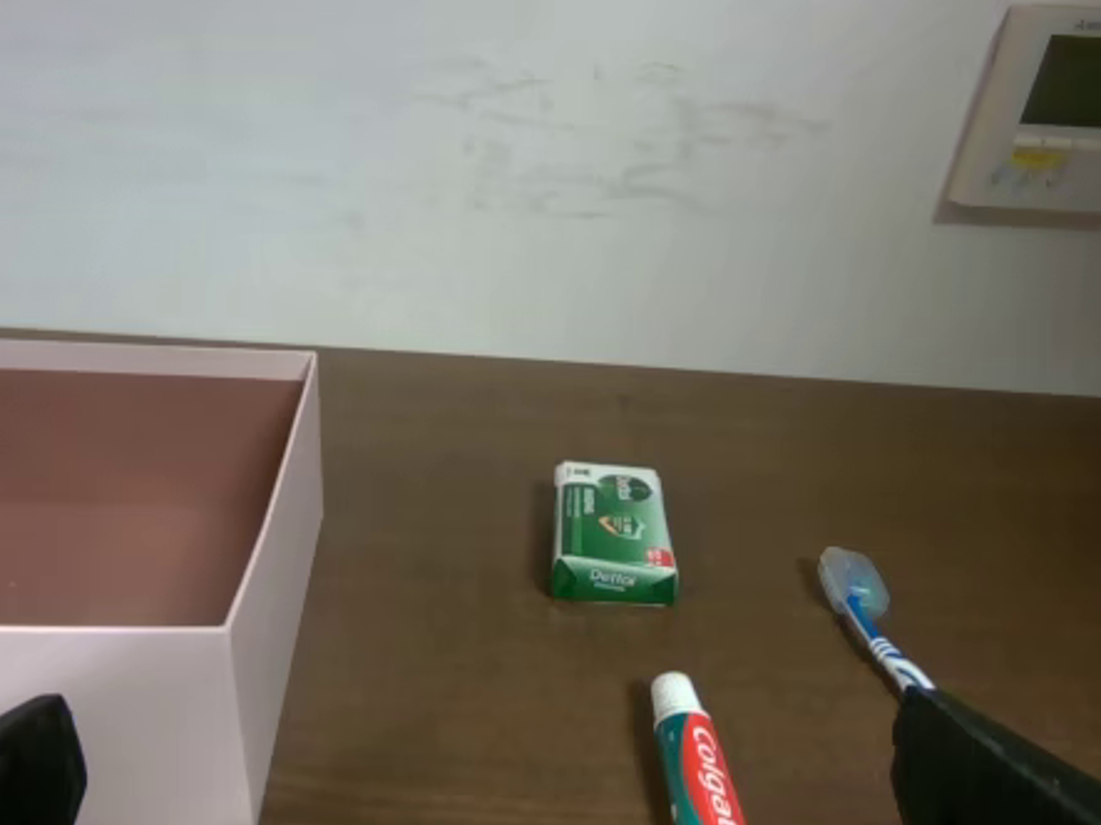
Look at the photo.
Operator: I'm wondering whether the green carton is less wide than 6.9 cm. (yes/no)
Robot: yes
